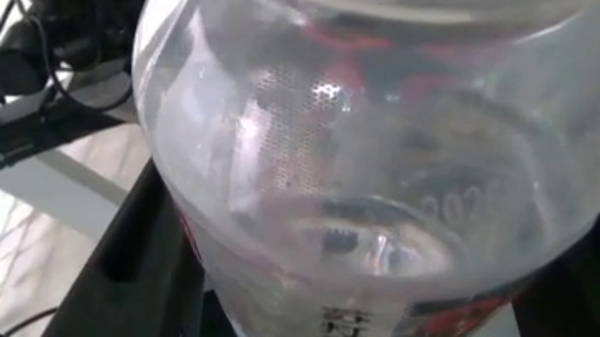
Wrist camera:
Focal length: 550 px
What's the depth of point (24,88) in this frame, in cm?
Answer: 51.5 centimetres.
Tell me the distance between point (65,43) and point (30,221). Give it in cm.
Answer: 196.6 centimetres.
Where along the depth axis is point (30,221), counting from the camera, in cm?
Answer: 220.3 centimetres.
If I'm looking through this camera, how far away is point (65,43), in cm?
Answer: 47.7 centimetres.
Which is at a greater distance from the camera, point (24,246) or point (82,50)?
Answer: Point (24,246).
How much distance lies between point (24,88) and point (24,246), point to point, in cm?
Answer: 182.4 centimetres.
